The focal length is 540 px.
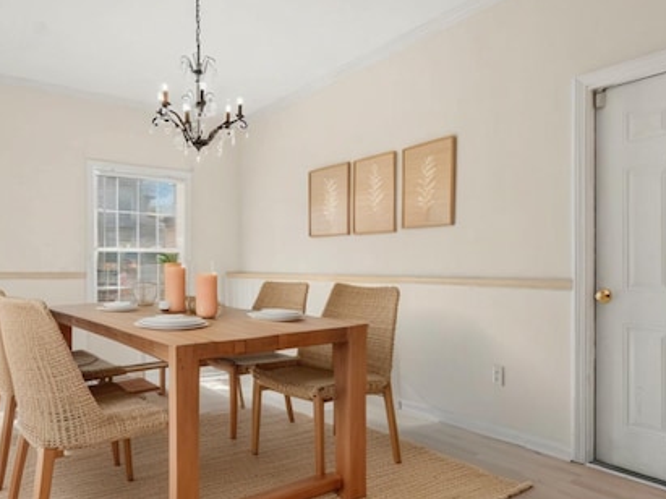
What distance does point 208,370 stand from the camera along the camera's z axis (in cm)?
521

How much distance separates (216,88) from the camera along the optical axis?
15.9 feet

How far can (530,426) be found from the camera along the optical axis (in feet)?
9.62

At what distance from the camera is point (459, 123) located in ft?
11.2

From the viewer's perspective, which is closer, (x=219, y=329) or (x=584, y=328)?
(x=219, y=329)

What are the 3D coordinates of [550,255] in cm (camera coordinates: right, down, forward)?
(115, 3, 288)

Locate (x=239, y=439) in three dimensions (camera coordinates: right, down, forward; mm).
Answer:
(-535, 1087, 3049)

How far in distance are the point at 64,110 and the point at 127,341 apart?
353 cm

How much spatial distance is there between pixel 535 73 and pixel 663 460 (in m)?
2.05

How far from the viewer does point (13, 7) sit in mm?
3414

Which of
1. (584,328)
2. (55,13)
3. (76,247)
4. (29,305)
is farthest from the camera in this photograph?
(76,247)

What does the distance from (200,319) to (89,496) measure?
89cm

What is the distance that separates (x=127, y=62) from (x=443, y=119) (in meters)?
2.47

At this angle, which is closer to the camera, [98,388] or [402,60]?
[98,388]

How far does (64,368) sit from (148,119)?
3940 millimetres

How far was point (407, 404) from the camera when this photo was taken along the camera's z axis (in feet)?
12.1

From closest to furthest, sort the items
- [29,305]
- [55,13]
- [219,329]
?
[29,305] < [219,329] < [55,13]

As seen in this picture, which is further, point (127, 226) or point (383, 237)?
point (127, 226)

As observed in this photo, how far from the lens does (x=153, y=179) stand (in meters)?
5.35

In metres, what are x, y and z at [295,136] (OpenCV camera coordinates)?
(-0.34, -1.01, 5.00)

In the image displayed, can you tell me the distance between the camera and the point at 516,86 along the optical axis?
3108mm

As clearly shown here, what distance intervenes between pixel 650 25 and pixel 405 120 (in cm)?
161

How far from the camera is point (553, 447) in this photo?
280cm
